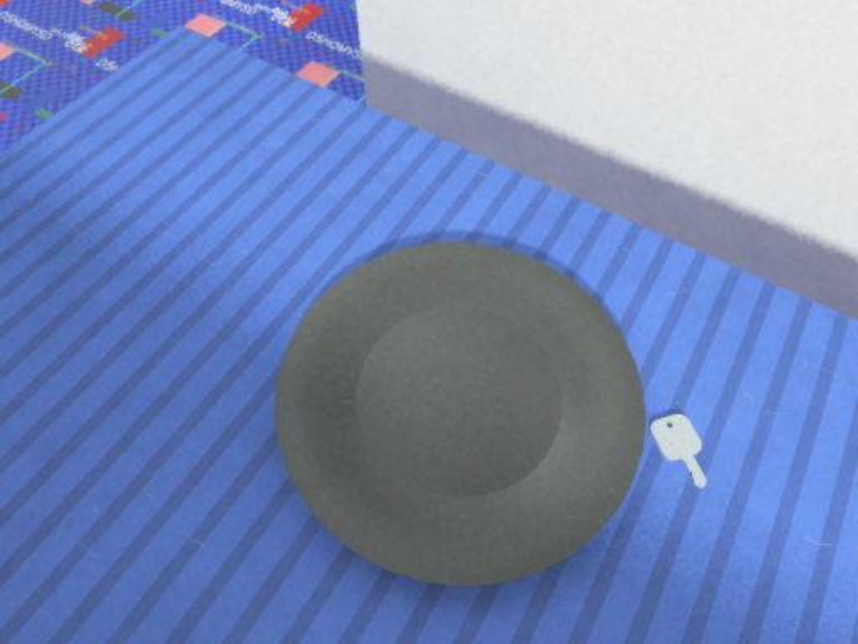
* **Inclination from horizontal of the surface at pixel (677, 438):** 0 deg
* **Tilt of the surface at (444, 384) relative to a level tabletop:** 0 deg
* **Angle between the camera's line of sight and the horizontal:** 59 deg
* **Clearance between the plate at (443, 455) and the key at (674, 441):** 13 millimetres
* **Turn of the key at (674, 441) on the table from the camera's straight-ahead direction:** 19 deg
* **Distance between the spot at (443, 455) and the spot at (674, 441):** 148 millimetres
